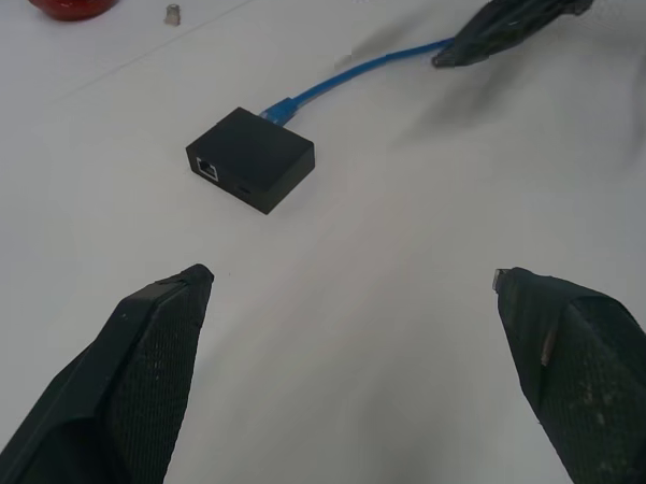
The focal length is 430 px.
What's the depth of the surface at (341,176) in this frame?
Answer: about 9.5 inches
At what distance from the camera does the surface at (324,430) appear?
Answer: about 6.0 inches
If I'm looking through this camera, how far away is the surface at (65,39)?
Answer: about 12.7 inches
I'm checking: the surface at (568,333) further than 5 inches from the camera?
Answer: no
